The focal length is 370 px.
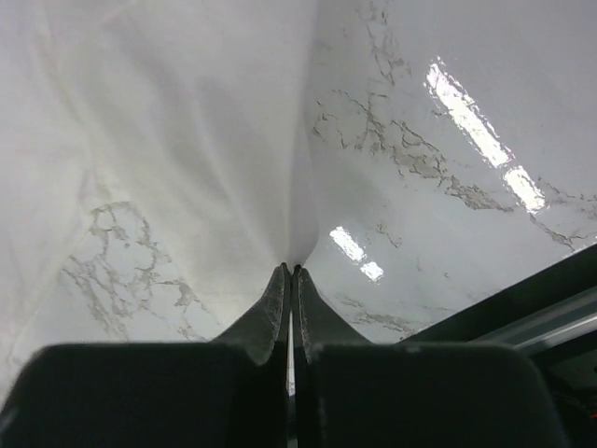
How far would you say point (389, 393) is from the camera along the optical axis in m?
0.031

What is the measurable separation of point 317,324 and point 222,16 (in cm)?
15.9

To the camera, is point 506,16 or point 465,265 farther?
point 465,265

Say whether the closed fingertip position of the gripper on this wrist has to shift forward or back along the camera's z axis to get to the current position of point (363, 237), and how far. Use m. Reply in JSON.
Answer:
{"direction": "forward", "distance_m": 0.061}

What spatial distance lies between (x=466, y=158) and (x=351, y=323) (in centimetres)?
12.4

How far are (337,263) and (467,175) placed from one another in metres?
0.088

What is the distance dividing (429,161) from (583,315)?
12.5cm

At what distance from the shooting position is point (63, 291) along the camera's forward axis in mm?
291

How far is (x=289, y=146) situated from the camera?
19.7 centimetres

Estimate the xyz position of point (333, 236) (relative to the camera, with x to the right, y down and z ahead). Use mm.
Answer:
(22, 7, 214)

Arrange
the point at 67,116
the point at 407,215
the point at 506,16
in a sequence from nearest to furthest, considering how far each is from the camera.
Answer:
the point at 506,16 → the point at 407,215 → the point at 67,116

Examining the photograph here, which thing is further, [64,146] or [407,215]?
[64,146]

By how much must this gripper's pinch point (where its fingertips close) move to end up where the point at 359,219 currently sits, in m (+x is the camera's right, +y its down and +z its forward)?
(0.037, -0.024, 0.057)

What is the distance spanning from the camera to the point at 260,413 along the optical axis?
53 mm

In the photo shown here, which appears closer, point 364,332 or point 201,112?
point 201,112

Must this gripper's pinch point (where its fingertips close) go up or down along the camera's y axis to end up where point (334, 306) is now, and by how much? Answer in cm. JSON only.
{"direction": "down", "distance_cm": 3.2}

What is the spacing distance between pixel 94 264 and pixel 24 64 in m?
0.137

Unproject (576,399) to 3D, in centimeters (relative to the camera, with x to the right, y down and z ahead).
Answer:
(15.7, 9.8, 20.2)

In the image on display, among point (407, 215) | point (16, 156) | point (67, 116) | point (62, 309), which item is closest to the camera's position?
point (407, 215)

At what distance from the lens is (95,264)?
0.269 m

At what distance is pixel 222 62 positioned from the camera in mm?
185

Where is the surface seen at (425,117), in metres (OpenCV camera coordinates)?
(0.062, -0.052, 0.175)

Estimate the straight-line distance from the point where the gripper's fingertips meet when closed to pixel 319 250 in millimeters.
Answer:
73

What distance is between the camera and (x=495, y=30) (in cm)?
15.4

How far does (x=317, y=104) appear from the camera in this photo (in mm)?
184

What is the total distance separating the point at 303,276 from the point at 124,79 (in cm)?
15.7

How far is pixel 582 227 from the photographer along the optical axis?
18.0 centimetres
